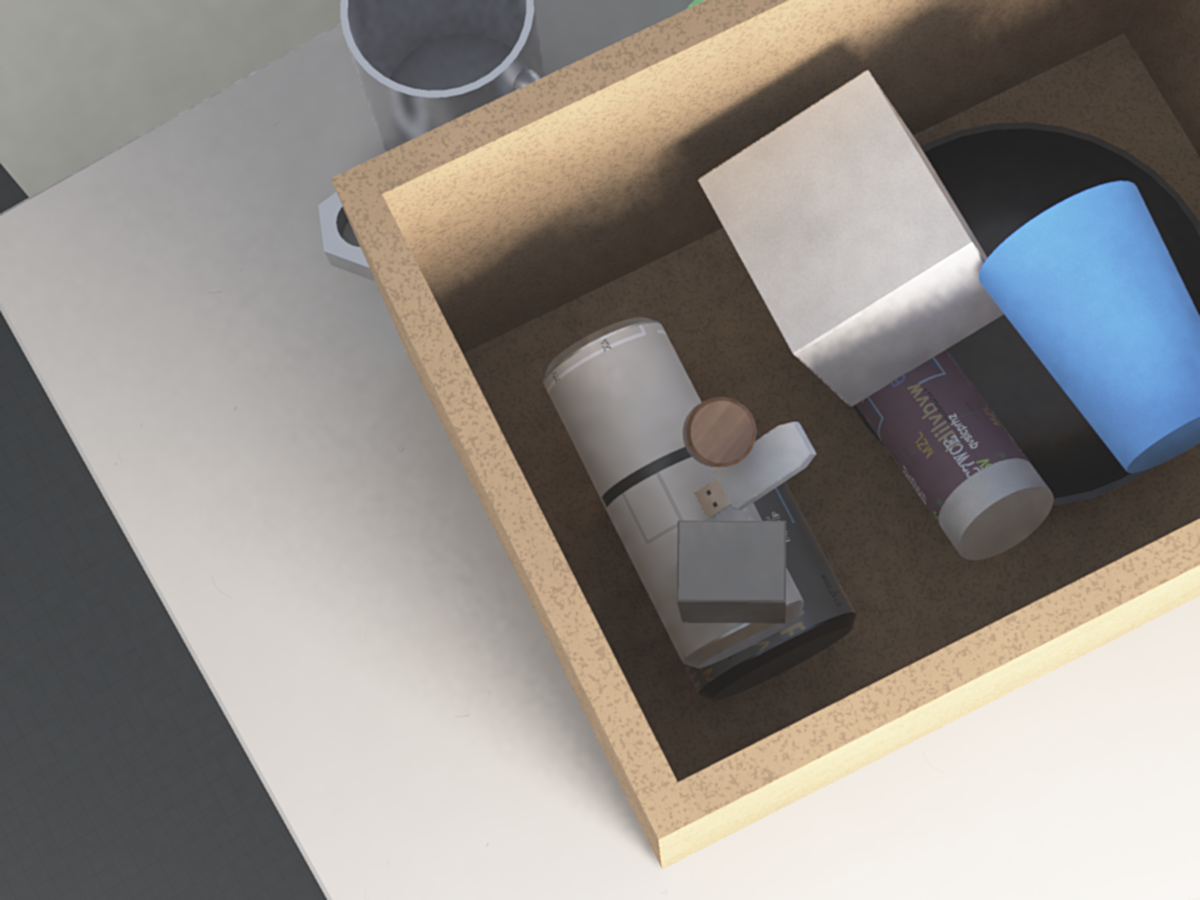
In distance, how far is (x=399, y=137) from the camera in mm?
944

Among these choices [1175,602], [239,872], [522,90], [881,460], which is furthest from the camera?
[239,872]

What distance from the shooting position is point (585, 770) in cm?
92.8

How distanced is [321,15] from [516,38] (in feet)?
2.198

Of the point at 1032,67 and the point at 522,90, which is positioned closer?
the point at 522,90

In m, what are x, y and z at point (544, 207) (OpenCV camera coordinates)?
(-0.022, -0.096, 0.848)

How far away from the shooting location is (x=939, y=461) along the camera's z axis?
84.0cm

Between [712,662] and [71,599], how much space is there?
955mm

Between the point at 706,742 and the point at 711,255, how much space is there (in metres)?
0.222

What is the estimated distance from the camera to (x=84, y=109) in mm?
1549

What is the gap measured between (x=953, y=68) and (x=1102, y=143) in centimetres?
7.5

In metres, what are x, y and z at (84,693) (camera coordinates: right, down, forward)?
(-0.402, 0.190, 1.664)

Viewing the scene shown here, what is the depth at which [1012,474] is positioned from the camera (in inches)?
32.63

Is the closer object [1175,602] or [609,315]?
[1175,602]

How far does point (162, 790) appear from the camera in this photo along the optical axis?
1644 mm

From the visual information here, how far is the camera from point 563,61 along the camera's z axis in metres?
1.007

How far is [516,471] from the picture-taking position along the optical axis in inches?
28.91
